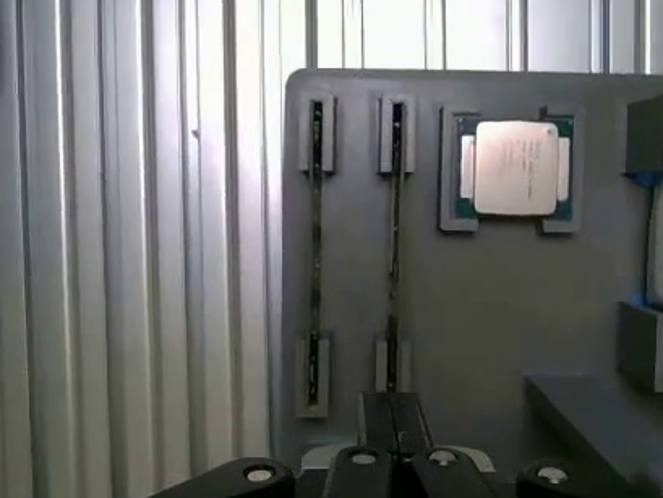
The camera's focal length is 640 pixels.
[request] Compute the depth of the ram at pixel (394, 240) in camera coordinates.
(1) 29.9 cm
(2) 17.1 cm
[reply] (1) 29.9 cm
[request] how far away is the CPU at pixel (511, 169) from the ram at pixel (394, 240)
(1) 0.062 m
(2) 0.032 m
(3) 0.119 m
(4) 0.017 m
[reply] (1) 0.062 m
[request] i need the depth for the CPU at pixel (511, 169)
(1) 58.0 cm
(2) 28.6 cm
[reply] (2) 28.6 cm
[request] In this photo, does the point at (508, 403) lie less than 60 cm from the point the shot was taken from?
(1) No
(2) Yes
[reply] (2) Yes
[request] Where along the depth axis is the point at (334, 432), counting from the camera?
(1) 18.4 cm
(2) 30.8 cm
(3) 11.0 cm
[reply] (2) 30.8 cm
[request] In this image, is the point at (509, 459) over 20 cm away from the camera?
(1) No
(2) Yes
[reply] (2) Yes
